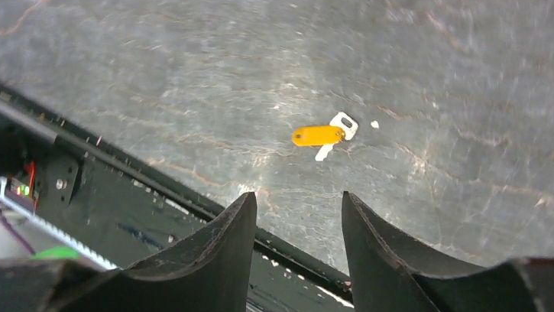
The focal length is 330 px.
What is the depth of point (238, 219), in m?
0.11
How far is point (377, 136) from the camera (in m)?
0.31
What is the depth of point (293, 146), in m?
0.33
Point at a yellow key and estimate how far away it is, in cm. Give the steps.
Pixel: (314, 134)
Endpoints: (292, 136), (344, 134)
Size in the image = √((344 − 292)² + (136 − 134)²) = 52 px
Real size ≈ 5.1 cm
Depth = focal length × real size / size in the image = 330 × 5.1 / 52 = 32.4 cm
